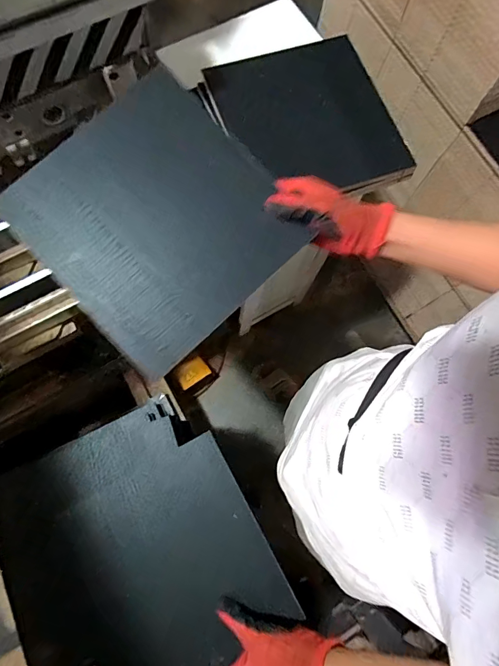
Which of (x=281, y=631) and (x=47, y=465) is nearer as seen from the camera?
(x=281, y=631)

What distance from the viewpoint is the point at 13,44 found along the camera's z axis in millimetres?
450

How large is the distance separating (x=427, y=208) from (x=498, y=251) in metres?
0.662

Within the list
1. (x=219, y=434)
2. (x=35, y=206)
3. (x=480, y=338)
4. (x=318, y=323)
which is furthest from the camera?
(x=318, y=323)

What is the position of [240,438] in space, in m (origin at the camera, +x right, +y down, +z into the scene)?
(-0.034, 0.371, 1.381)

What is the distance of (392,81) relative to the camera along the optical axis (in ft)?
3.177

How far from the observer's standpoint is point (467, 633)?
0.225 meters

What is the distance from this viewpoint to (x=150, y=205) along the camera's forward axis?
18.88 inches

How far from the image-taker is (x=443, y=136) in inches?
35.98

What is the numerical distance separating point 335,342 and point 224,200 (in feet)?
3.703

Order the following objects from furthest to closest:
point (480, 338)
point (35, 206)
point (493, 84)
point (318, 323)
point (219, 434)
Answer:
point (318, 323) → point (219, 434) → point (493, 84) → point (35, 206) → point (480, 338)

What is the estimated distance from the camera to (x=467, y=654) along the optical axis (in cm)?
22.4

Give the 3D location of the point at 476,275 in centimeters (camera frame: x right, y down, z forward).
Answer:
(25.3, -6.4, 44.8)

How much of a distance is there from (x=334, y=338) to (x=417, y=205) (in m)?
0.618

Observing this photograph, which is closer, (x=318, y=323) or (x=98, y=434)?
(x=98, y=434)

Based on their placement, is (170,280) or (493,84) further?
(493,84)

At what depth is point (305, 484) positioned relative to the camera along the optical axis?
0.456 meters

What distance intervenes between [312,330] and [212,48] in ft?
3.261

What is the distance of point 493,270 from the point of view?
17.27 inches

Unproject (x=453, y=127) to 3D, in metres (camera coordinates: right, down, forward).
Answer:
(0.449, -0.451, 0.885)

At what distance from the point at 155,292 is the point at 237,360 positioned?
1025 mm

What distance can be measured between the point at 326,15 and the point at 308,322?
3.028ft

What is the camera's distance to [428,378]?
29.3 centimetres
